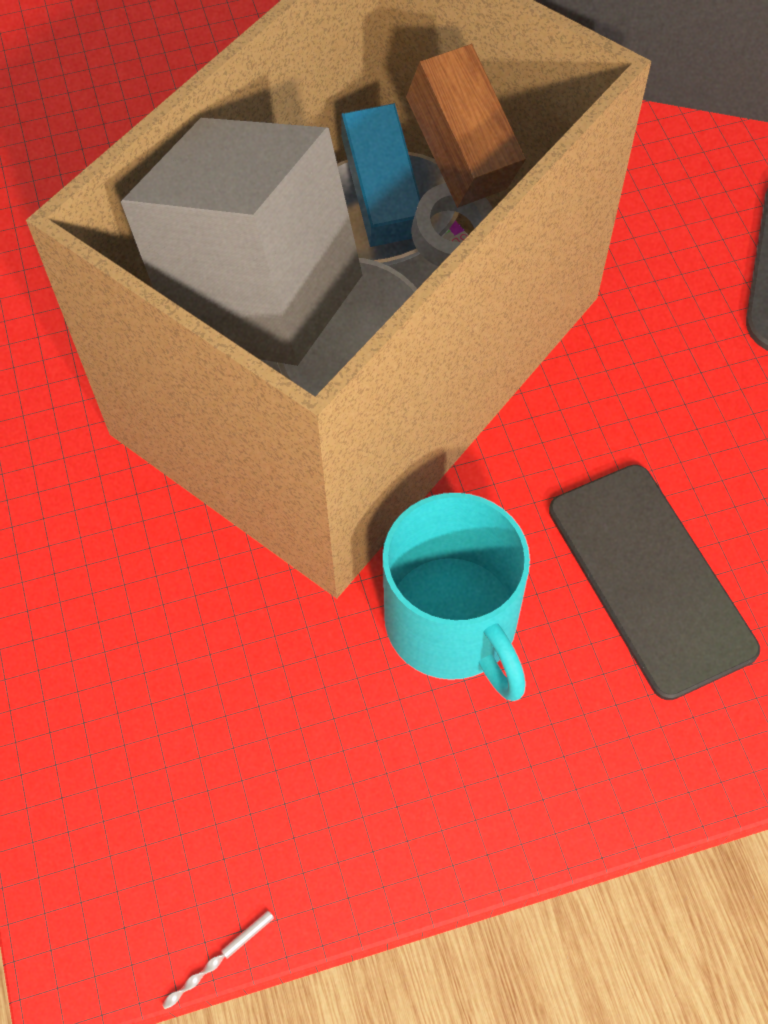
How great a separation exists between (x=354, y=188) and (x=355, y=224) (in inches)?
1.23

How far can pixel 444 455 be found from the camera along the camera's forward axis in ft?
2.700

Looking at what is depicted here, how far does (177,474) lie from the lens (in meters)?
0.831

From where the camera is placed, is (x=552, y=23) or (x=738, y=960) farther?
(x=738, y=960)

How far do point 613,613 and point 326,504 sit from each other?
0.696ft

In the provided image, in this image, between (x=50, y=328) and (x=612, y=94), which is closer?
(x=612, y=94)

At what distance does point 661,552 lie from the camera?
0.810 m

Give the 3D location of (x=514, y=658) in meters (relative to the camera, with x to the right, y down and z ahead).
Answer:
(0.073, 0.082, 0.708)

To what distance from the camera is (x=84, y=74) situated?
1023 millimetres

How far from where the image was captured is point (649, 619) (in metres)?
0.789

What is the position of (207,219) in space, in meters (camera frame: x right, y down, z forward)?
(-0.091, -0.151, 0.653)

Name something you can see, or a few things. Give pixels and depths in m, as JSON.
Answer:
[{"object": "box", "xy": [249, 233], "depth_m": 0.647}]

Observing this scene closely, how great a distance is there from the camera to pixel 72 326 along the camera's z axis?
2.454 feet

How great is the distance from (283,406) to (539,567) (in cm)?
25.4

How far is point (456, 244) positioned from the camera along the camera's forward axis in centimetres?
77.1

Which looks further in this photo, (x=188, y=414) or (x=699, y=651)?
(x=699, y=651)

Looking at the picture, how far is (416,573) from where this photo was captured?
809 mm

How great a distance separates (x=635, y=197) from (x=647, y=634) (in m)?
0.360
